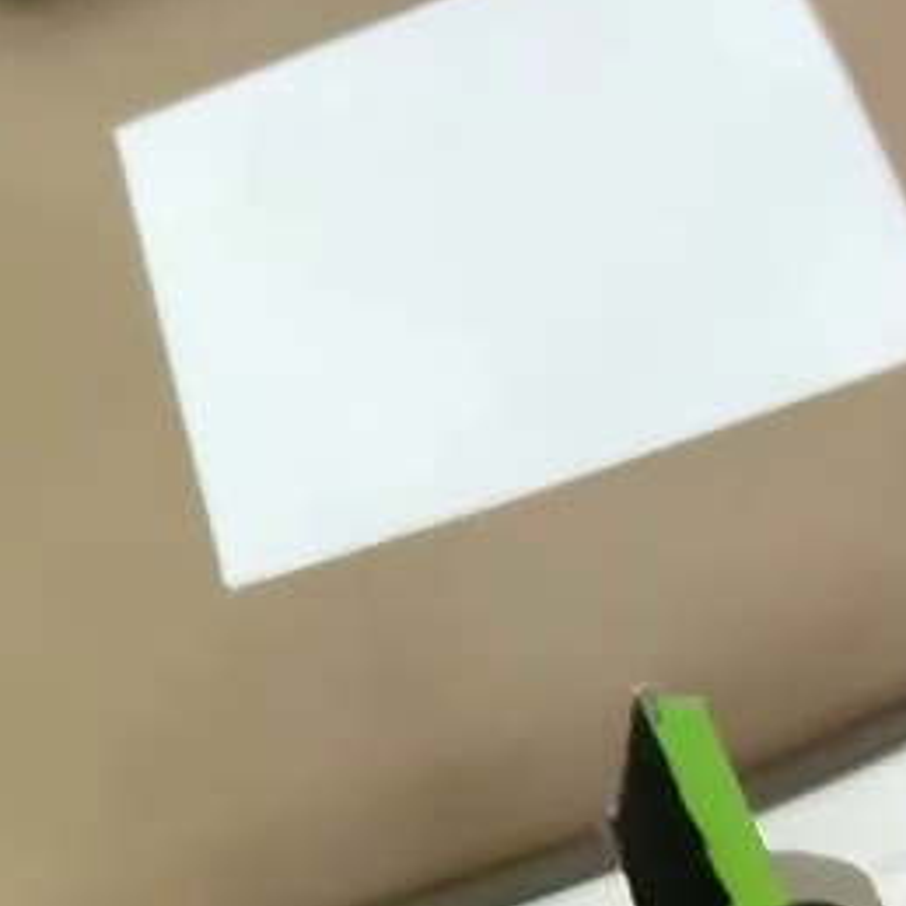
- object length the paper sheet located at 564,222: 297 mm
